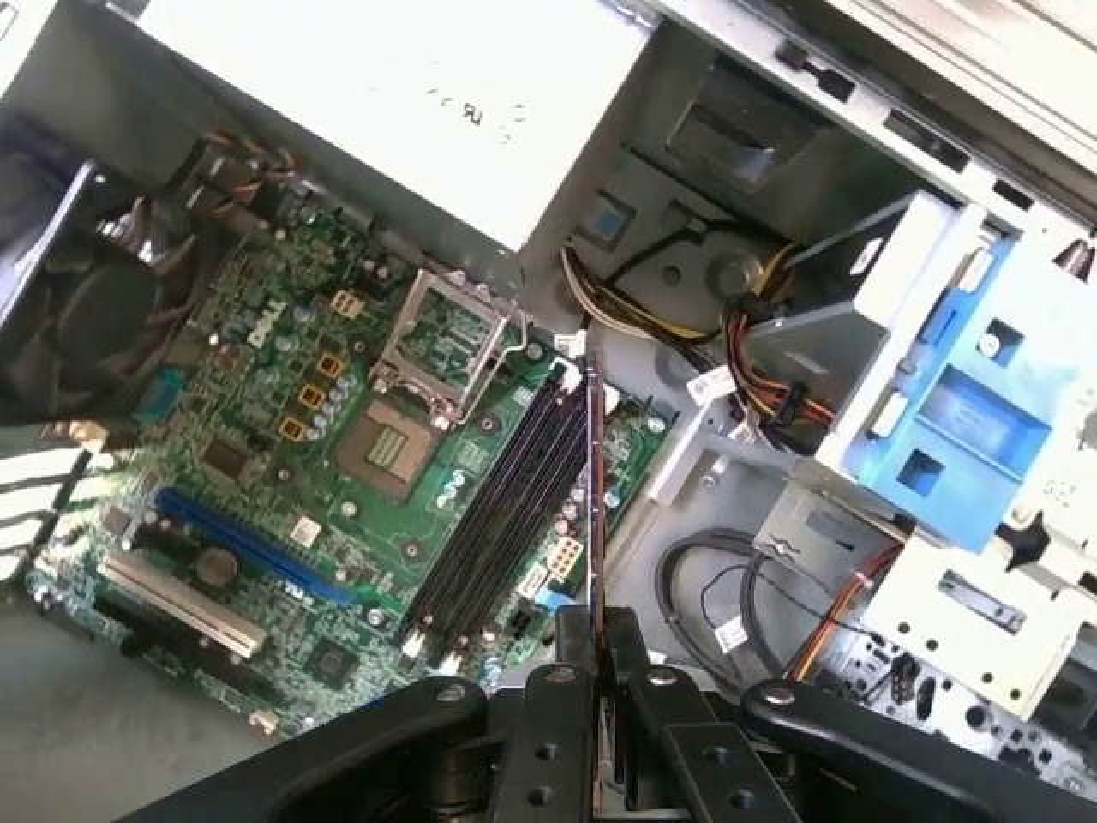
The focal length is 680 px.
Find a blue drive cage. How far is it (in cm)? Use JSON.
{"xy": [953, 462], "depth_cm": 19.1}
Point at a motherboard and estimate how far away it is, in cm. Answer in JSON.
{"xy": [336, 518], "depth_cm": 34.4}
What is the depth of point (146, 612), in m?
0.34
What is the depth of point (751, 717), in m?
0.10
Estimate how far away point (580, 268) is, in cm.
32.8
